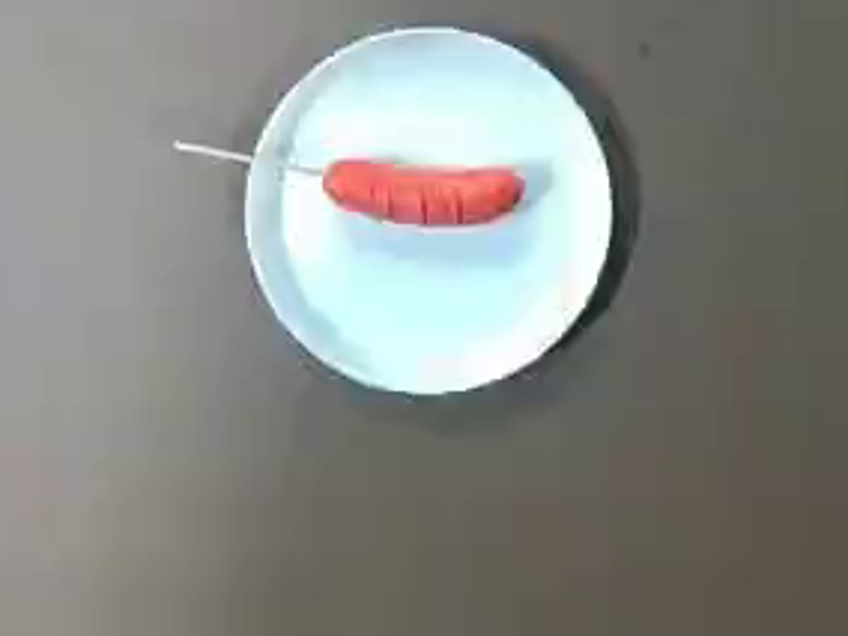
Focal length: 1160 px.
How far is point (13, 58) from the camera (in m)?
0.60
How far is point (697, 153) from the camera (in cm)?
58.8
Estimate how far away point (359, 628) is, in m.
0.64
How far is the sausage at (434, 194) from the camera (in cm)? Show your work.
Actual size ≈ 9.9 cm
Edge pixels: (322, 187), (522, 201)
Size in the image = √((522 - 322)² + (201 - 187)²) = 200 px
Depth = focal length × actual size / size in the image = 1160 × 9.9 / 200 = 57.4 cm
